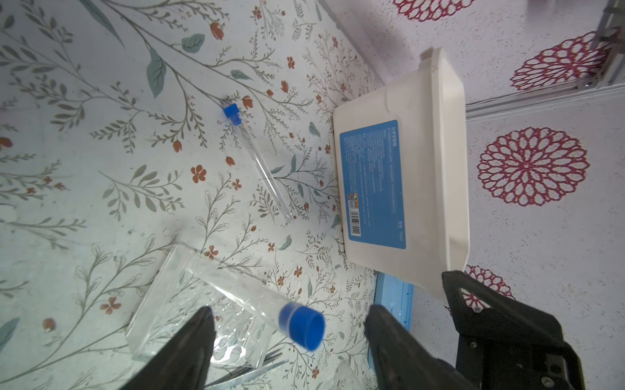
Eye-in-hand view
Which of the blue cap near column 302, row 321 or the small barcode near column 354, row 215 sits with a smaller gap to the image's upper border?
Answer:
The small barcode.
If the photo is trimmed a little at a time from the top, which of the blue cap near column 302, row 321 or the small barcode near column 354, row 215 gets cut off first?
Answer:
The small barcode.
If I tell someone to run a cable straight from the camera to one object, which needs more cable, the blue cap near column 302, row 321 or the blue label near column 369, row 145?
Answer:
The blue label.
